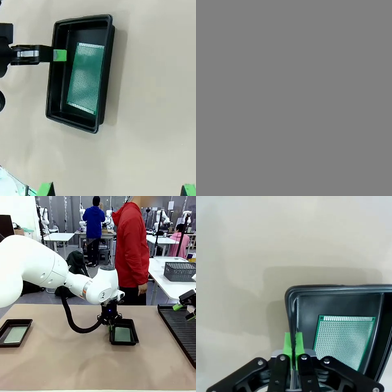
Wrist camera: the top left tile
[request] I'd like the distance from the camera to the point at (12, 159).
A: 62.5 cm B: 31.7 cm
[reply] A
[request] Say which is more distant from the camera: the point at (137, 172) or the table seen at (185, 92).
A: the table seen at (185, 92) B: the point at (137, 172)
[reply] B
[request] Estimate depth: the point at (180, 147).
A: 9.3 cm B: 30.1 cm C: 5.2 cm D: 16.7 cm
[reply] B
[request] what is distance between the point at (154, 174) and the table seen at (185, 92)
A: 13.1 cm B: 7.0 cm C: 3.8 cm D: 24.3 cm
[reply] A
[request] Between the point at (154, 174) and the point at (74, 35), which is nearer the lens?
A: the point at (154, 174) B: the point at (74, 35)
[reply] A
